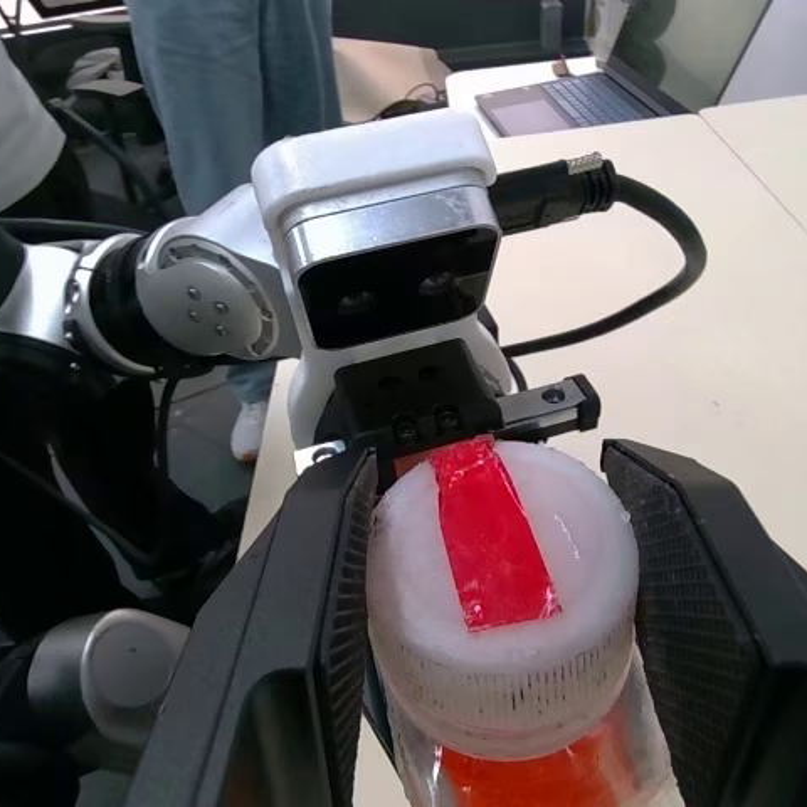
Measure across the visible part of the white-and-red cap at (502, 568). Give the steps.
True size ~ 4.2 cm
Opposite edges: (489, 755), (512, 443)
Size in pixels = sqrt((512 - 489)**2 + (755 - 443)**2) = 313 px
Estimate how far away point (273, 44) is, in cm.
103.3
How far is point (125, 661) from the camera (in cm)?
38.4
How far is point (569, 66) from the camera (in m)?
1.116
